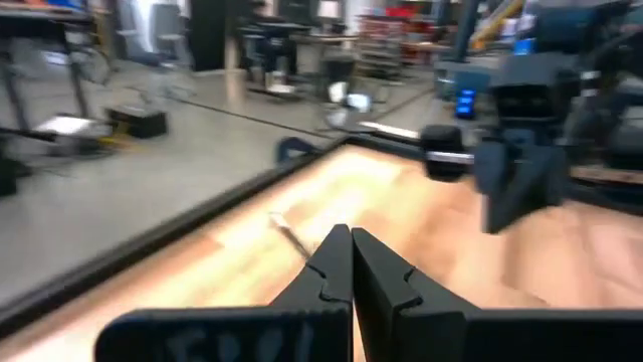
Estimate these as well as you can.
Prompt: Can you tell how far the spot at 565,39 is from the camera? Roughly is fine.
Response: 27 cm

Prompt: Which is at a greater distance from the camera, the spot at 38,197 or the spot at 83,19?
Response: the spot at 83,19

Prompt: What distance is the spot at 119,139 from the camera at? Roughly is fine.
Response: 275 cm

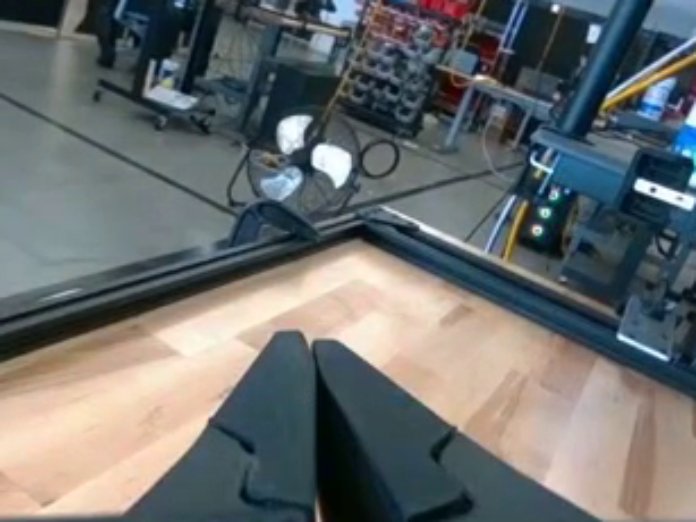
Prompt: Can you tell how far the spot at 669,425 is from the camera? Roughly is fine.
Response: 48 cm

Prompt: Which is at a greater distance from the camera, the spot at 125,98 or the spot at 270,359?
Response: the spot at 125,98

Prompt: What distance is the spot at 443,51 from the camera at? Roughly is fine.
Response: 371 cm

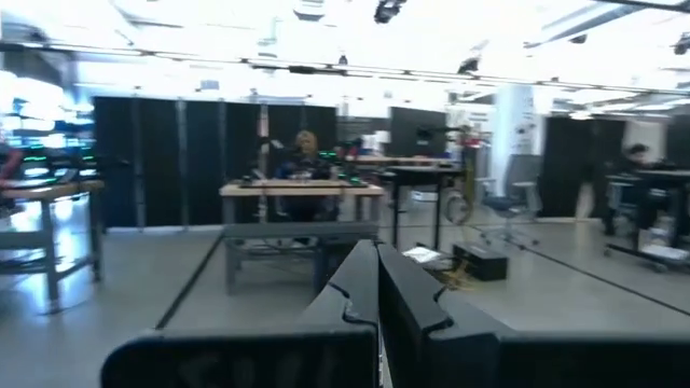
Prompt: Can you tell how far the spot at 412,369 is from the camera? Roughly is fine.
Response: 7 cm

Prompt: Which is at a greater distance from the camera, the spot at 630,328 or the spot at 633,195?
Response: the spot at 633,195

Prompt: What distance is the spot at 124,140 from the camera at? Roughly is fine.
Response: 411 cm

